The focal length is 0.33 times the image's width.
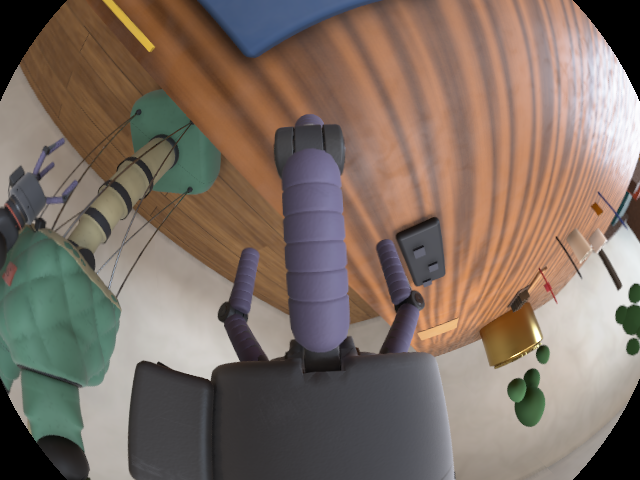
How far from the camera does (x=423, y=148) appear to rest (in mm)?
223

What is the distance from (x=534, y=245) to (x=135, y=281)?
6.453ft

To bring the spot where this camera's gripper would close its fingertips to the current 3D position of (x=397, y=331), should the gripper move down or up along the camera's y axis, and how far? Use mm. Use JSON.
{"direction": "down", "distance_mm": 61}

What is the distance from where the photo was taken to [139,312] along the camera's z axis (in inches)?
36.77

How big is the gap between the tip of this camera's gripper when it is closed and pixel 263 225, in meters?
1.249

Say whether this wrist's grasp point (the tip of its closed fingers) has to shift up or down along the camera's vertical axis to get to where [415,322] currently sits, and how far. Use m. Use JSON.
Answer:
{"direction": "down", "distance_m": 0.061}

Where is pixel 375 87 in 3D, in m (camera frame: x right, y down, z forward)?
(0.057, -0.158, 0.172)

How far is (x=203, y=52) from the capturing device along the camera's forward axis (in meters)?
0.128

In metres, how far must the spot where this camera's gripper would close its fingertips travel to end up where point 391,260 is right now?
0.058

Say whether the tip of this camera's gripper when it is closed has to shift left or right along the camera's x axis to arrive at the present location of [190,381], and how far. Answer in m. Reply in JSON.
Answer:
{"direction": "left", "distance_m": 0.029}

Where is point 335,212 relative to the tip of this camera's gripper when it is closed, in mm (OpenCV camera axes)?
(6, 8, -89)

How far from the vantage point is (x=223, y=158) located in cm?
96.2

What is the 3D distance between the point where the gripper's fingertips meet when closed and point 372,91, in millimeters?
158

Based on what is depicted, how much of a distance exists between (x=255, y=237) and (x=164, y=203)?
0.694m

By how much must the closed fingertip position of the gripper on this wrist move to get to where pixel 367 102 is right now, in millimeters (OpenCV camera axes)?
(53, -131, 53)

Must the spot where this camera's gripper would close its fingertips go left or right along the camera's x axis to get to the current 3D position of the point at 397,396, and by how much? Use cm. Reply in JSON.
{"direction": "right", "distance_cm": 1.9}

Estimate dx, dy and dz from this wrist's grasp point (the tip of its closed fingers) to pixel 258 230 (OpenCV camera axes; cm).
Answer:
(-40.6, -4.9, 122.3)

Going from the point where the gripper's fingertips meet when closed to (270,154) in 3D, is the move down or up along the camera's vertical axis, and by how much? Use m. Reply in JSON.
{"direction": "up", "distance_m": 0.085}

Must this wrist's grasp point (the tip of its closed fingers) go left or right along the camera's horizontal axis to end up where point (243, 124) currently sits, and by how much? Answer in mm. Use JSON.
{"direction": "left", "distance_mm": 81}

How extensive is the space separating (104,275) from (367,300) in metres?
1.468
